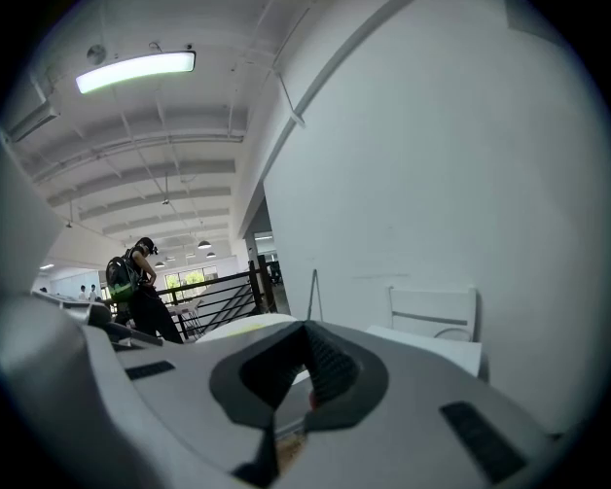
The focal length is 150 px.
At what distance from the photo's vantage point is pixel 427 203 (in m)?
0.408

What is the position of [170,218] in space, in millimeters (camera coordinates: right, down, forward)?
(-4532, -891, 3905)

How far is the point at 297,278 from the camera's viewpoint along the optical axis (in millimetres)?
1300

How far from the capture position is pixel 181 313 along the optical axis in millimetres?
1365

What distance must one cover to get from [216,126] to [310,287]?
8.768 ft

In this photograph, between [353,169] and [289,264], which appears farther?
[289,264]

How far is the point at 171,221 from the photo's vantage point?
398.4cm

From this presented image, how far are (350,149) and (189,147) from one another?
310.3cm

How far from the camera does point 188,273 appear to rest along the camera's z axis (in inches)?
190.05

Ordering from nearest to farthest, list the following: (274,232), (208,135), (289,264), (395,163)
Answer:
(395,163) → (289,264) → (274,232) → (208,135)

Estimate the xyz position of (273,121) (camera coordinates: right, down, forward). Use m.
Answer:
(-0.302, -1.180, 1.149)

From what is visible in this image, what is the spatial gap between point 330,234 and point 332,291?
0.360 meters

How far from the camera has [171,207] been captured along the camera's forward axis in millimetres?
3527

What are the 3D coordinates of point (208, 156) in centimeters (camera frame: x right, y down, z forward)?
(-203.2, -186.3, 249.8)

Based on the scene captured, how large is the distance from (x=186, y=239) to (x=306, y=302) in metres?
5.974

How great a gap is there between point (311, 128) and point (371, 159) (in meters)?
0.550

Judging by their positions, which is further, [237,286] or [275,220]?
[237,286]

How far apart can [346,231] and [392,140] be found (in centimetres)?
46.6

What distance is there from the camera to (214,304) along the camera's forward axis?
223.8cm

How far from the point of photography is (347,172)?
0.675m

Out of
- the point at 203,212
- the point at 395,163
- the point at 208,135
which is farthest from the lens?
the point at 203,212

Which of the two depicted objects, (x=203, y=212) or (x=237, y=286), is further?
(x=203, y=212)

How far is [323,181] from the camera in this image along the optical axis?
2.734 ft
